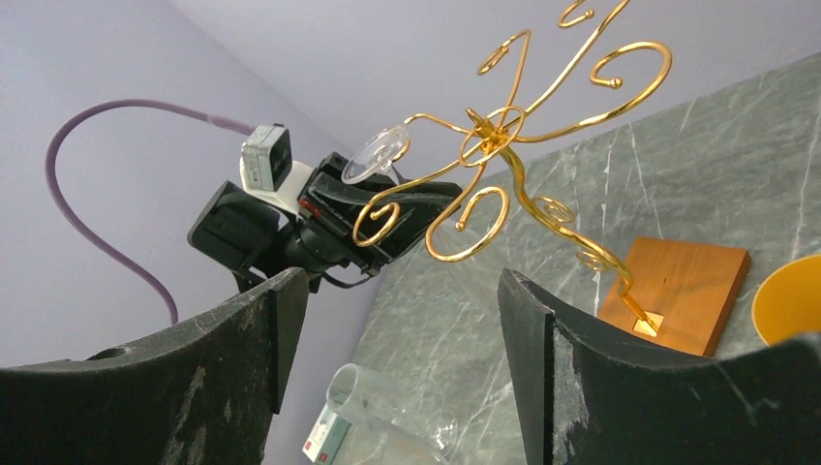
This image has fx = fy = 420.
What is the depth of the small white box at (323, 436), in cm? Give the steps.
Physical span ≈ 5.9 cm
Edge pixels: (311, 430), (340, 445)
Span in pixels = √((340 - 311)² + (445 - 430)²) = 33 px
Depth = focal length · physical span / span in pixels = 420 · 5.9 / 33 = 75.1 cm
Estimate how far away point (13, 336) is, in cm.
54.6
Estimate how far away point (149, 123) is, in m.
0.712
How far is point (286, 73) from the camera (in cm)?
84.5
